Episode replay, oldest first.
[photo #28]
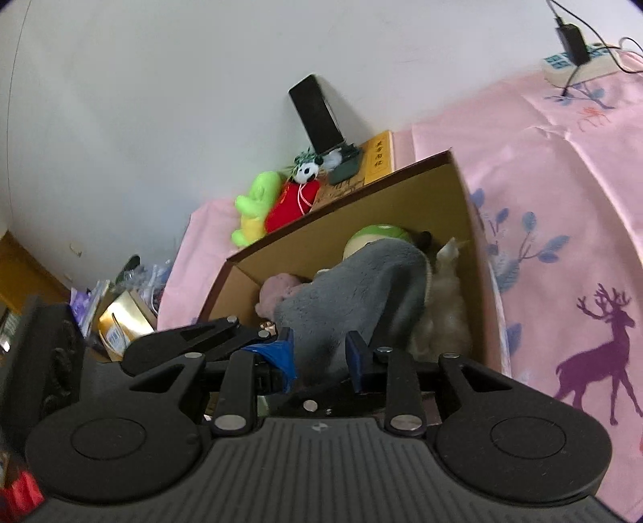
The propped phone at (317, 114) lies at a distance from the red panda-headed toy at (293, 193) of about 16.7 centimetres.
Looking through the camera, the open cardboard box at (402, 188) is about 26.6 centimetres away.
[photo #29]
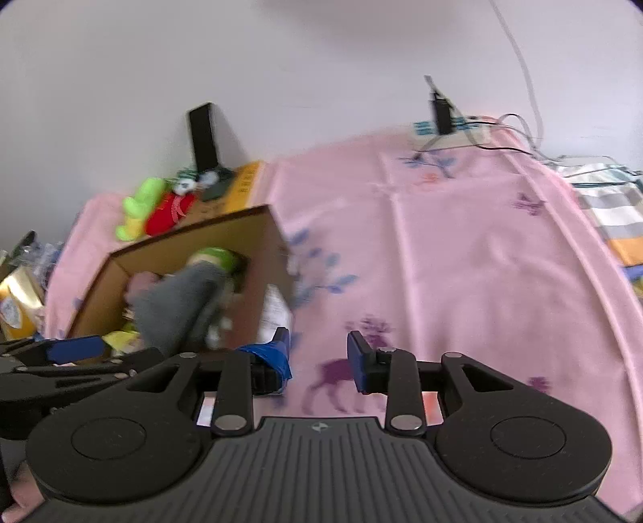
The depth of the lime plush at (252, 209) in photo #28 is 60.3 centimetres.
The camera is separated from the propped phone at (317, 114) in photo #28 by 53.3 centimetres.
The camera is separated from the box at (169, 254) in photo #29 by 41.1 centimetres.
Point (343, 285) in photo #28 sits 19.6 centimetres from the camera.
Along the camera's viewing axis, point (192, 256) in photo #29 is 41.3 centimetres out.
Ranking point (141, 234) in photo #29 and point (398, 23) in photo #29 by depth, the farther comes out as point (141, 234) in photo #29.
